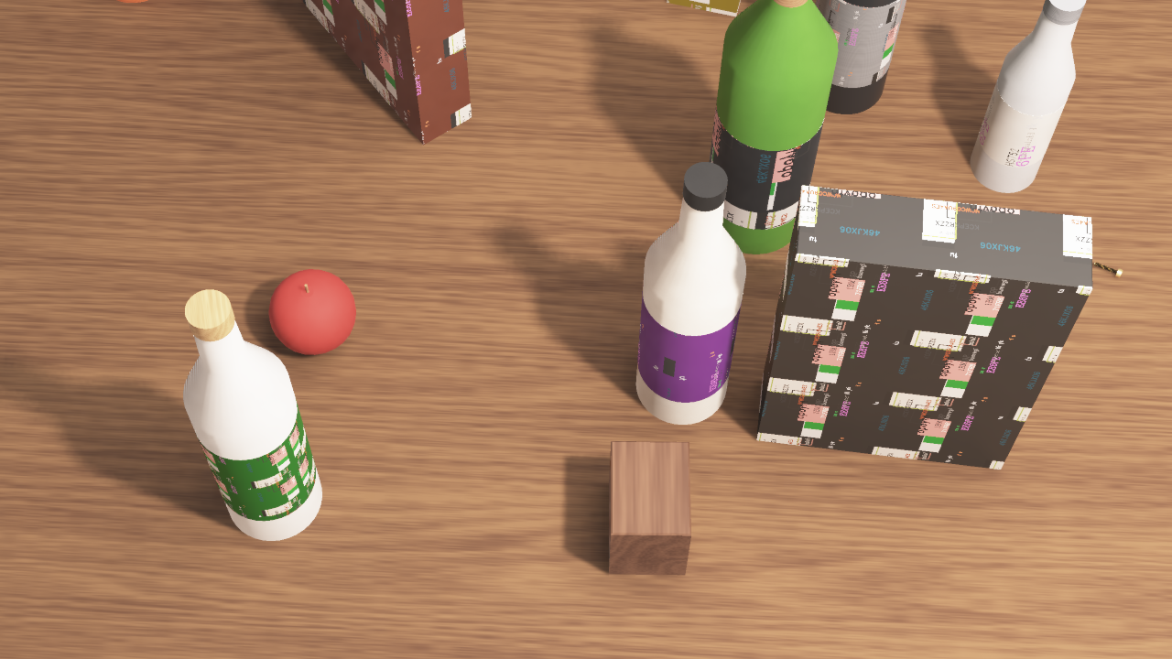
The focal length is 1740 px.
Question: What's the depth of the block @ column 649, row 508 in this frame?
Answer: I'd say 1.31 metres.

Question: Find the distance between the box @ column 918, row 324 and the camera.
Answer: Around 1.24 metres.

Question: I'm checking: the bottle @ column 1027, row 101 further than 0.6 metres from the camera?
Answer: yes

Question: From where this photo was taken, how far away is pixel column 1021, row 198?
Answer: It's 1.55 metres away.

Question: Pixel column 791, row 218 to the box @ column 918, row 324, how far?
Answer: Just about 0.27 metres.

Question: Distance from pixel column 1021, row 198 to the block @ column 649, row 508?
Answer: 0.49 metres or so.

